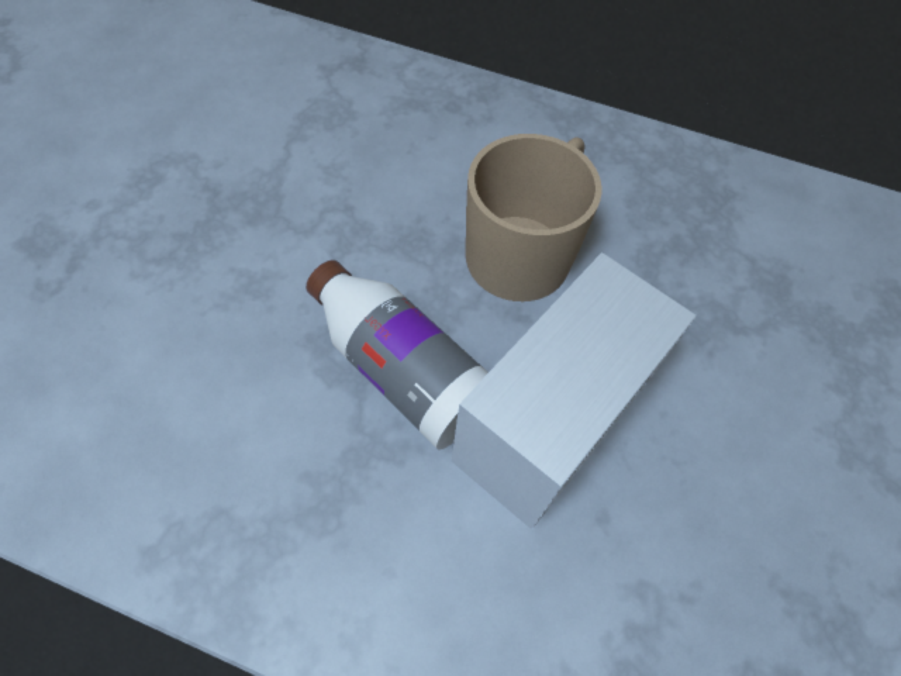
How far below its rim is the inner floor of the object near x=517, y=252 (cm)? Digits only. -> 7.9
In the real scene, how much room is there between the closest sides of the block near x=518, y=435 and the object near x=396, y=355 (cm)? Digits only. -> 0.3
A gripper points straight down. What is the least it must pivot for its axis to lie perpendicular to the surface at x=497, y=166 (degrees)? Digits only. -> 88
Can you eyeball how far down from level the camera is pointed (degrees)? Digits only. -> 61
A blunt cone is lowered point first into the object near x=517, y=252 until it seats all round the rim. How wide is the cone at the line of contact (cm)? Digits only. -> 8.0
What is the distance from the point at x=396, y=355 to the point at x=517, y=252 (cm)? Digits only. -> 10.6
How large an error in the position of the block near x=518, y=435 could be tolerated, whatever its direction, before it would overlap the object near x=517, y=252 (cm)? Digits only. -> 2.9
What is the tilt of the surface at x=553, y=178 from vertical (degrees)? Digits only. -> 2
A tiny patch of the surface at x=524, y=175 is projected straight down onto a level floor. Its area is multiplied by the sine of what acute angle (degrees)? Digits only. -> 2
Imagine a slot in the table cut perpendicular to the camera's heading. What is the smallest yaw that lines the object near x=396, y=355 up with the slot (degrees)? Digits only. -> 45
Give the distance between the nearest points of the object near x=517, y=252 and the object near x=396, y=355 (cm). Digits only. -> 6.0
